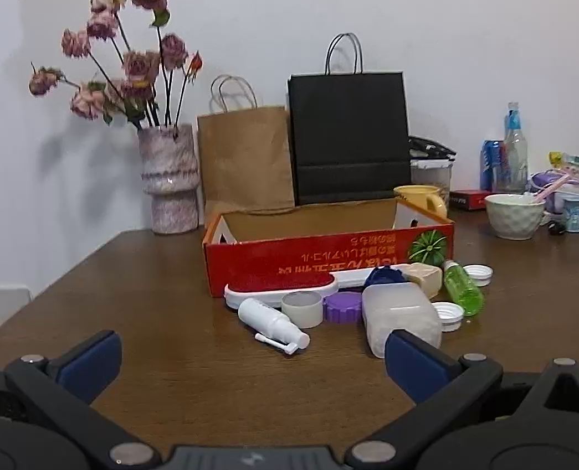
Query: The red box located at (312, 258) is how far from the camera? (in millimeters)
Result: About 522 millimeters.
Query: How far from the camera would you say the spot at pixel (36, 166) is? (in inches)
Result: About 37.4 inches.
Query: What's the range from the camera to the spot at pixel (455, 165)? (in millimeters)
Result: About 1009 millimeters.
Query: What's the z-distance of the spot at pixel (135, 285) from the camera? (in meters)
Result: About 0.575 meters.
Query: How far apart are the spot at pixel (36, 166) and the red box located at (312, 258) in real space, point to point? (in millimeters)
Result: About 850 millimeters.
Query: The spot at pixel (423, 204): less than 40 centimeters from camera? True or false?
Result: False.
